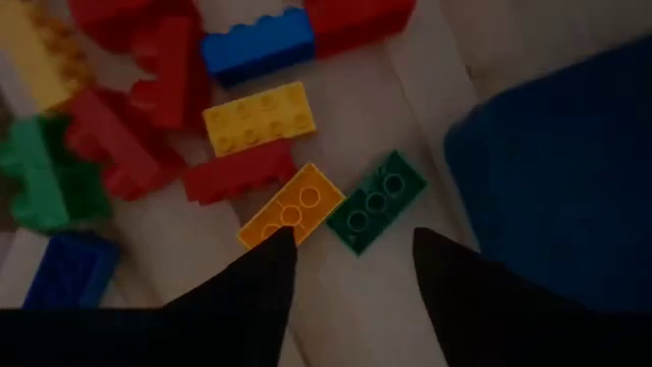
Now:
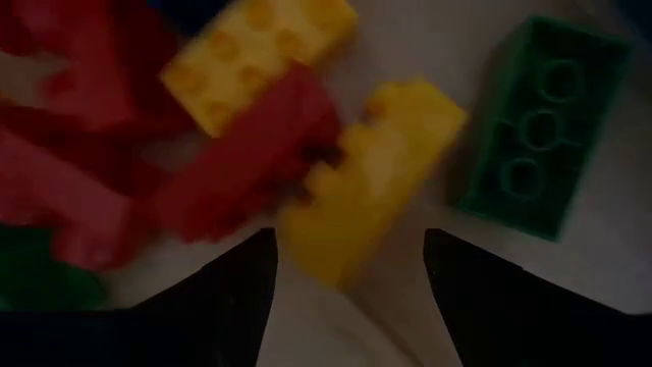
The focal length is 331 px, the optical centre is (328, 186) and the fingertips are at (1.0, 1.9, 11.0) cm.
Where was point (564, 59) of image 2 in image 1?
[400, 175]
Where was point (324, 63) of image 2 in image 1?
[294, 138]
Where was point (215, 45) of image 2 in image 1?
[239, 109]
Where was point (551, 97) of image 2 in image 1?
[386, 189]
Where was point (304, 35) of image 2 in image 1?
[287, 126]
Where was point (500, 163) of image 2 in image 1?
[351, 209]
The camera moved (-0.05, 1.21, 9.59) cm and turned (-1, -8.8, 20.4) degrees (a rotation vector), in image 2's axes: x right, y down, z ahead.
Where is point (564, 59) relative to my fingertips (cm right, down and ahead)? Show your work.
Match in image 1: (400, 175)
Lens distortion: small
With the camera's turn undone = (400, 175) rotated by (1, 8.8, -20.4) degrees = (445, 134)
Parallax in x = 445 - 564 = -119 px
Pixels from centre = 445 - 328 = 117 px
Depth = (focal length * move right - pixels from centre * move ahead) / parallax = (331 * (-0.05) - 117 * 9.59) / (-119) = (-16.55 - 1122.03) / (-119) = -1138.58 / (-119) = 9.6 cm
Right of the camera ~ 7.0 cm
Down from the camera ~ -3.7 cm
Offset = (right, down, depth) - fingertips = (7.0, -3.7, 9.6) - (1.0, 1.9, 11.0) = (6.0, -5.6, -1.4) cm
If I closed now, would that point be between the fingertips? no
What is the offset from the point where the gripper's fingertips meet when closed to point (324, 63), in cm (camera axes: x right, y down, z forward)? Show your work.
Match in image 1: (294, 138)
Lens distortion: small
With the camera's turn undone = (294, 138) rotated by (1, 8.8, -20.4) degrees = (328, 138)
Parallax in y = 138 - 63 = 75 px
Pixels from centre = 138 - 186 = -48 px
Depth = (focal length * move down - pixels from centre * move ahead) / parallax = (331 * 1.21 - (-48) * 9.59) / 75 = (400.51 - (-460.32)) / 75 = 860.83 / 75 = 11.5 cm
Right of the camera = (x - centre x) * depth / focal length = (324 - 328) * 11.5 / 331 = -0.1 cm
Down from the camera = (y - centre y) * depth / focal length = (63 - 186) * 11.5 / 331 = -4.3 cm
Offset = (right, down, depth) - fingertips = (-0.1, -4.3, 11.5) - (1.0, 1.9, 11.0) = (-1.1, -6.2, 0.5) cm
If I closed now, would that point be between the fingertips? no
